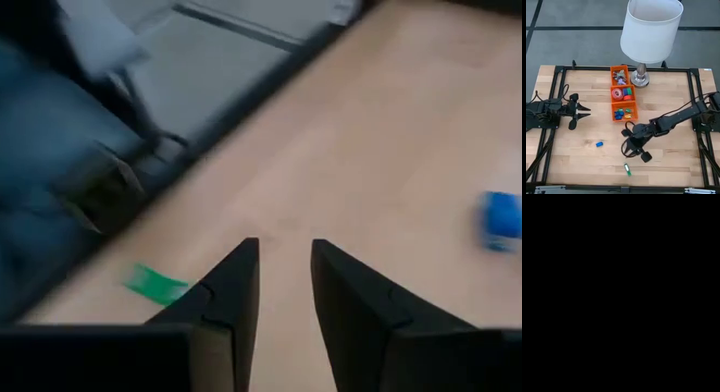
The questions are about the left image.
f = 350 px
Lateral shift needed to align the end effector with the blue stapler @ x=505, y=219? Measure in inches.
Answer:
5.7 in right
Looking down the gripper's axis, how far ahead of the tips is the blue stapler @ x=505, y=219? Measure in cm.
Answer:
around 10.5 cm
